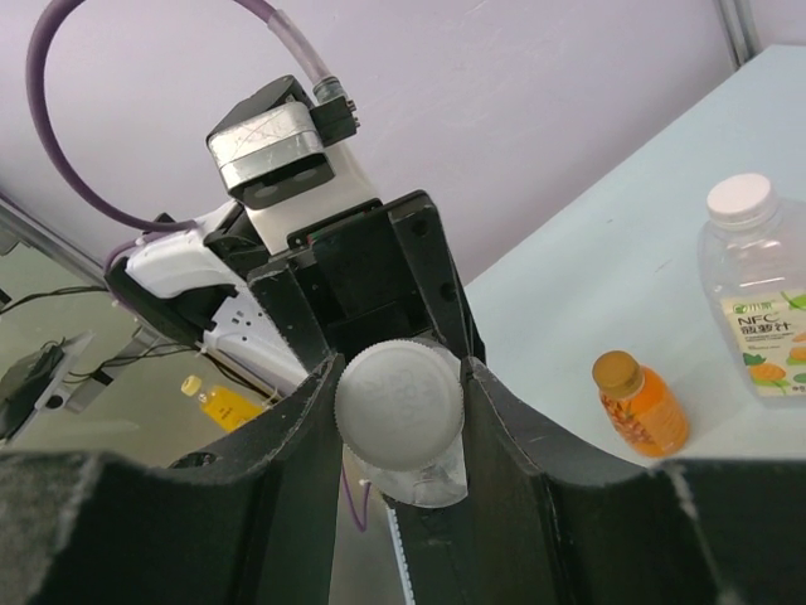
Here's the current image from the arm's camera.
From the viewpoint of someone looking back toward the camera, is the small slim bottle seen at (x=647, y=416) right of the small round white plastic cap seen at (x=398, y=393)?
no
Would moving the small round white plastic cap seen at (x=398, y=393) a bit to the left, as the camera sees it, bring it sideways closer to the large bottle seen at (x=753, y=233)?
no
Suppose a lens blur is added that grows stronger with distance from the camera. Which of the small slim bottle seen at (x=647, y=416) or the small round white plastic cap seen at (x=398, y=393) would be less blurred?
the small round white plastic cap
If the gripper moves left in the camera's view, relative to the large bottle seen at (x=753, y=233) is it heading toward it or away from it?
away from it
